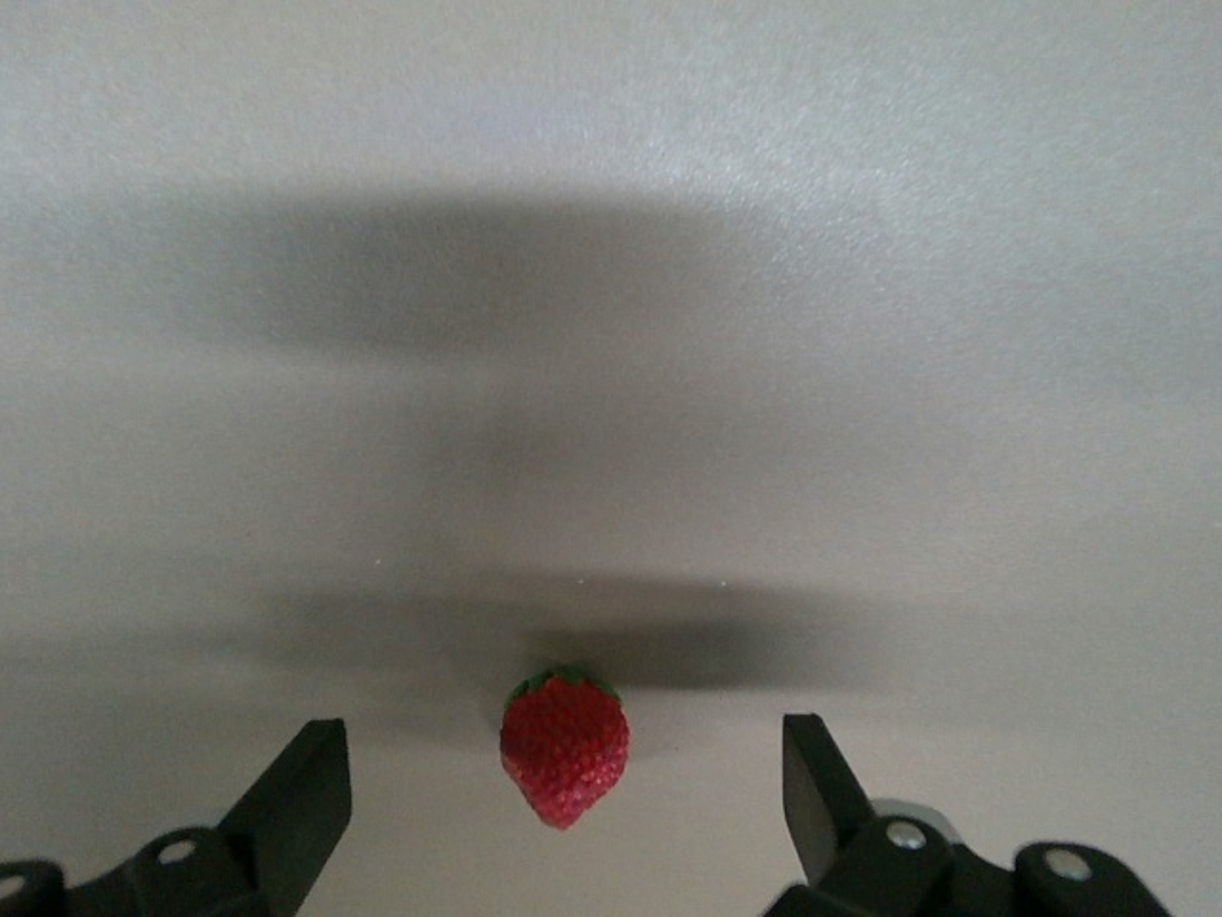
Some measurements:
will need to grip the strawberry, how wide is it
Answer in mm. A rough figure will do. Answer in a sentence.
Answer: The strawberry is approximately 33 mm in width.
